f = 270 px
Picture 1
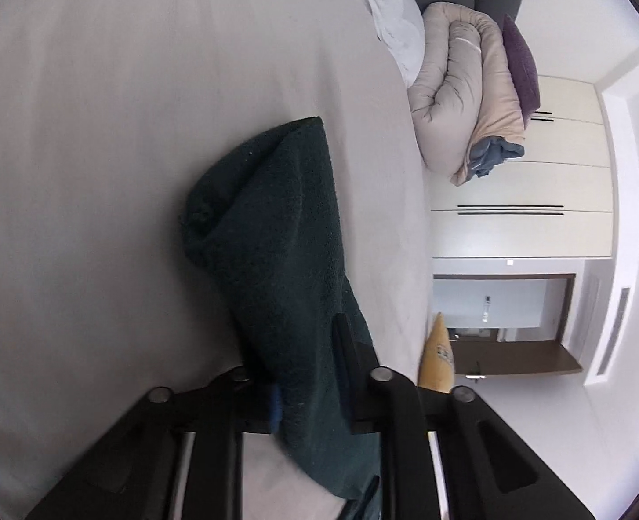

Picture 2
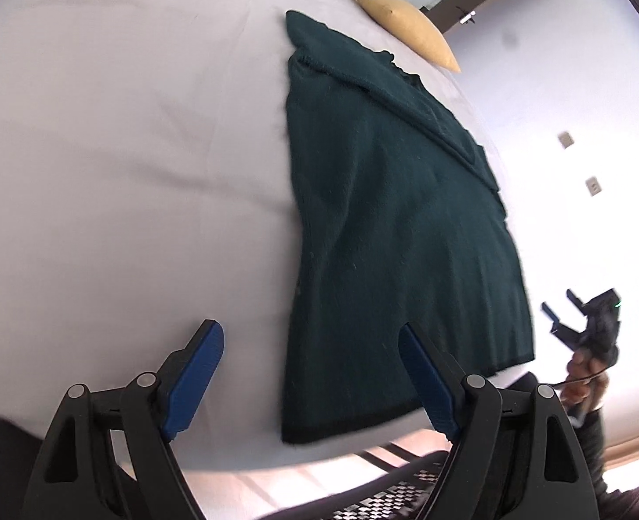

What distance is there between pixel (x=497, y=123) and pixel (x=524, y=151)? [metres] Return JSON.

{"result_m": 0.351}

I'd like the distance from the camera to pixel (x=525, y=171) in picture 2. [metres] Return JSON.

{"result_m": 1.439}

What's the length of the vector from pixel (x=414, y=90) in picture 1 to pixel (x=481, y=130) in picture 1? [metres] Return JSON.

{"result_m": 0.238}

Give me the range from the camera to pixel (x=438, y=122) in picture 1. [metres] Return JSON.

{"result_m": 0.655}

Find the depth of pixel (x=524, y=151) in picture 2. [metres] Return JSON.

{"result_m": 1.436}

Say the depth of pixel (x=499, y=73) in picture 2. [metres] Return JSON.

{"result_m": 1.500}

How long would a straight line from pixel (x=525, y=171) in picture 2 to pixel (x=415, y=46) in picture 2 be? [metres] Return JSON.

{"result_m": 1.336}

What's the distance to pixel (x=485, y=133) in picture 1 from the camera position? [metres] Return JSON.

{"result_m": 0.654}

